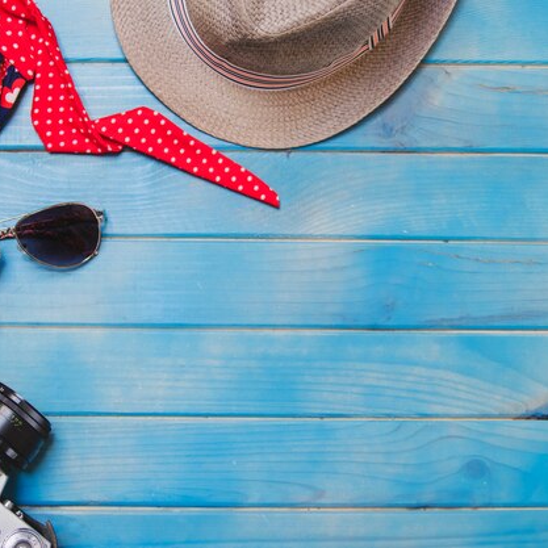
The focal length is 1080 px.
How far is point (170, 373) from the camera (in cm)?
80.3
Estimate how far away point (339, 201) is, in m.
0.805
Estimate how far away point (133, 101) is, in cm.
80.3
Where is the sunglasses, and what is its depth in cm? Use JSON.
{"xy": [30, 235], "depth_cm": 78.9}
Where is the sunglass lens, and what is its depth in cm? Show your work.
Location: (61, 234)
Edge pixels: (17, 237), (99, 233)
Apparent size = √((99 - 17)² + (237 - 233)²) = 82 px
Physical size ≈ 6.0 cm
Depth = focal length · physical size / apparent size = 1080 · 6.0 / 82 = 79.0 cm
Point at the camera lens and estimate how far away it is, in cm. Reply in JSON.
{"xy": [4, 426], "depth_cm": 74.7}
